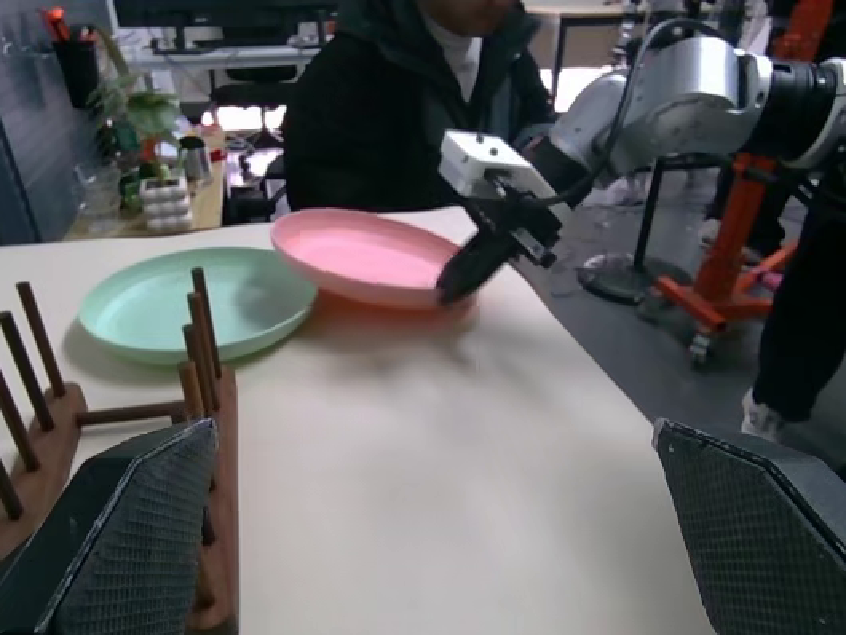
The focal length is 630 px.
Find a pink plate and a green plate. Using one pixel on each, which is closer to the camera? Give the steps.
Pink plate: pixel (371, 259), depth: about 59.9 cm
Green plate: pixel (133, 311), depth: about 53.5 cm
Depths: 53.5 < 59.9
Closer: green plate
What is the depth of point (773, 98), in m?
0.390
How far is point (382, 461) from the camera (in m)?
0.377
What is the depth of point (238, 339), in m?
0.496
